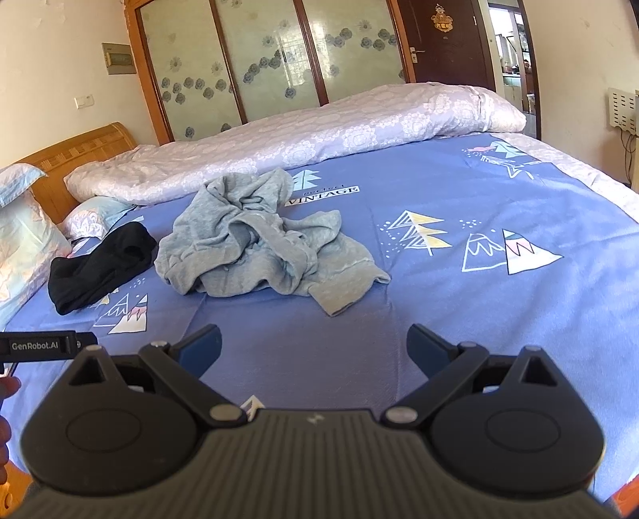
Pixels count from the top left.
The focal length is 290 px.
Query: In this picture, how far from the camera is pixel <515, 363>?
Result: 68 mm.
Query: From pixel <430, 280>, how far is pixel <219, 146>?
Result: 1223 mm.
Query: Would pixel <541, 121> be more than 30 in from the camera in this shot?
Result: Yes.
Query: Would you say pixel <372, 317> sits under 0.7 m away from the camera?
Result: Yes.
